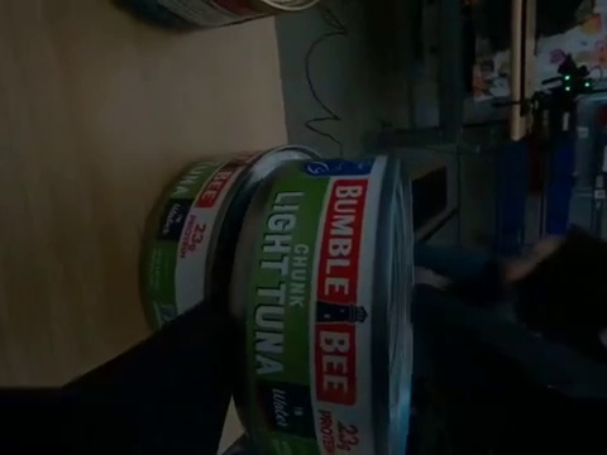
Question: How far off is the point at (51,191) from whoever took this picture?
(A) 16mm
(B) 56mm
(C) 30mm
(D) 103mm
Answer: (D) 103mm

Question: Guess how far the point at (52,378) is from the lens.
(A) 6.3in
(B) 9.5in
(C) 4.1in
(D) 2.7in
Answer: (C) 4.1in

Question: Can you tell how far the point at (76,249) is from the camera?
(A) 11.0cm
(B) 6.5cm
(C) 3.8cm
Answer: (A) 11.0cm

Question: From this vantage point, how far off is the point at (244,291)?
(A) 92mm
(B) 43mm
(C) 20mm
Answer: (A) 92mm

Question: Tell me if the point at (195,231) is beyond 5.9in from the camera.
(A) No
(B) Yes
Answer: (A) No

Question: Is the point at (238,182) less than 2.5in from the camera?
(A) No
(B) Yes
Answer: (A) No

